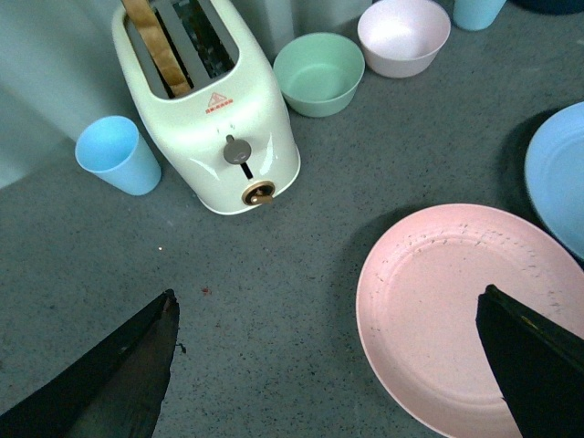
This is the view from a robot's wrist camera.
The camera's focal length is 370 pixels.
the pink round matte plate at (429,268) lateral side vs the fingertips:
Right
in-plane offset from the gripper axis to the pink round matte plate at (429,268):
14.0cm right and 16.8cm down
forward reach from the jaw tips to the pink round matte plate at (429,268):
23.7cm
